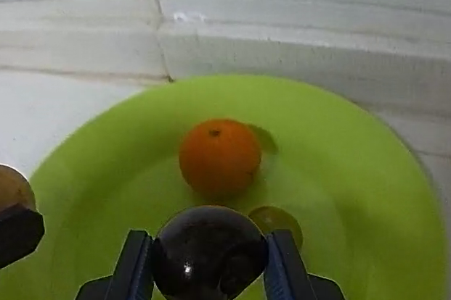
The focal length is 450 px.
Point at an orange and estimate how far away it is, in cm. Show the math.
Position in the image: (220, 155)
Edges: (183, 176), (257, 139)
Span in the image = √((257 - 183)² + (176 - 139)²) = 83 px
Physical span ≈ 4.1 cm
Distance = focal length × physical span / span in the image = 450 × 4.1 / 83 = 22.2 cm
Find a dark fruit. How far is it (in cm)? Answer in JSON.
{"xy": [208, 253], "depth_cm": 10.8}
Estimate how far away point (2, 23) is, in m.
0.340
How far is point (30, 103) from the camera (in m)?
0.329
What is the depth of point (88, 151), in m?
0.254
